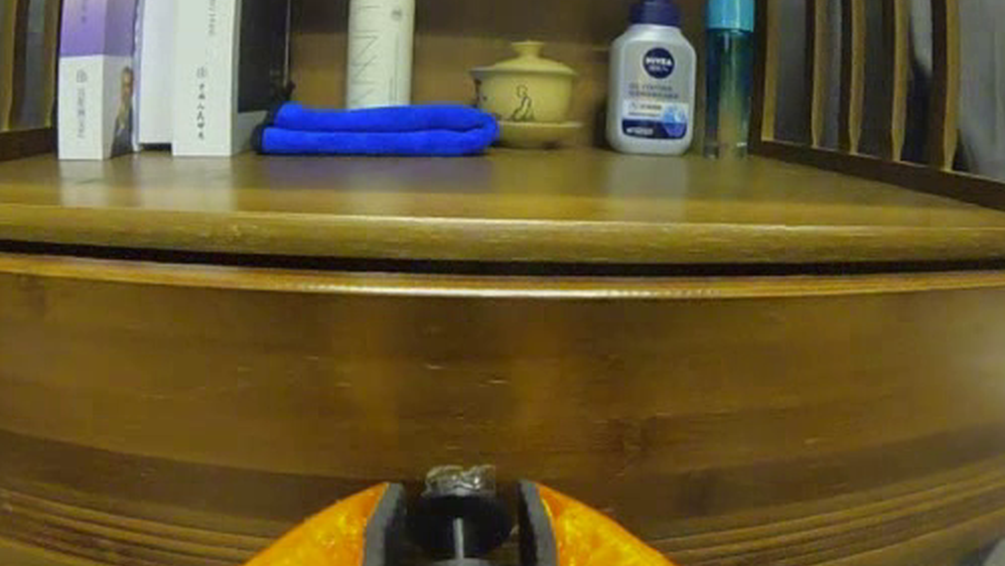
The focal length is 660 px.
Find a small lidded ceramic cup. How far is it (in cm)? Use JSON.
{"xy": [524, 85], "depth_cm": 41.1}
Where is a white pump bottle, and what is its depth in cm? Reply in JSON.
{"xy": [383, 9], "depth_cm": 38.6}
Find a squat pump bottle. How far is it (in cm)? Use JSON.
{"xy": [649, 81], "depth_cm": 42.1}
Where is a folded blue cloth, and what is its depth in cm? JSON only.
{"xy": [379, 129], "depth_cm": 35.5}
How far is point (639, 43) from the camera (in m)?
0.415
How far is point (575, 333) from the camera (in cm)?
15.1
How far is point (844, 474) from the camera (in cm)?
16.5
